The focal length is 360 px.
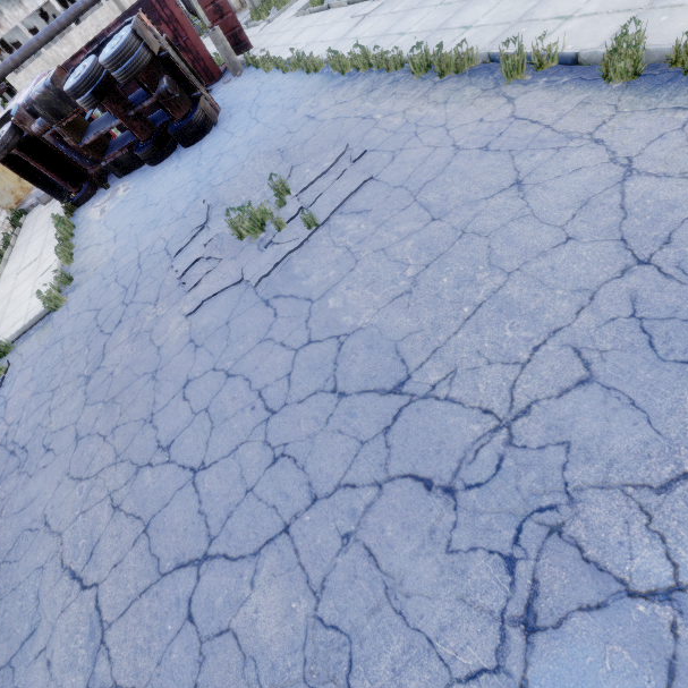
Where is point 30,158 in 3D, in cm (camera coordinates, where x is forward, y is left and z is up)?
(1223, 1053, 623)

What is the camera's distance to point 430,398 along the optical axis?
2.96m

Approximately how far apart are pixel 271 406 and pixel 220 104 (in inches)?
503

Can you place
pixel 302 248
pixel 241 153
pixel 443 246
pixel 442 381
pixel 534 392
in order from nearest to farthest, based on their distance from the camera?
pixel 534 392 → pixel 442 381 → pixel 443 246 → pixel 302 248 → pixel 241 153

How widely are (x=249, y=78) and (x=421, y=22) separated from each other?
7030 mm

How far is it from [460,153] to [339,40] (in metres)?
8.32

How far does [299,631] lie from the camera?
2447 millimetres

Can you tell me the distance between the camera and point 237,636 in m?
2.61

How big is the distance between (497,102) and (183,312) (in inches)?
210

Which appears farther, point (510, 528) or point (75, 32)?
point (75, 32)

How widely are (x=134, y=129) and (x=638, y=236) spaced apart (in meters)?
13.3

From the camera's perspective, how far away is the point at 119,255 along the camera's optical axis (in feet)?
27.6

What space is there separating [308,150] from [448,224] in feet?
13.5

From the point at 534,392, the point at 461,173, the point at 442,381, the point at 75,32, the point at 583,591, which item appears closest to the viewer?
the point at 583,591

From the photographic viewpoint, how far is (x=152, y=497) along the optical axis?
3745mm

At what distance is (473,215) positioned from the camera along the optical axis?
153 inches

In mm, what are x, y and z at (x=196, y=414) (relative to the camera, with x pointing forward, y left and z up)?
(4147, 1681, -804)

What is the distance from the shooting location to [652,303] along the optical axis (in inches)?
102

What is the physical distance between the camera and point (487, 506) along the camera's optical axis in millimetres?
2355

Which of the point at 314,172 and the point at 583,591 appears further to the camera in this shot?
the point at 314,172

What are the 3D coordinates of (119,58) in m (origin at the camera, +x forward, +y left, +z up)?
(8.93, 5.50, 7.00)

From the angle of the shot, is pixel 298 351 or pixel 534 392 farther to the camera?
pixel 298 351

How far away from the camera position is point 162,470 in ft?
12.8
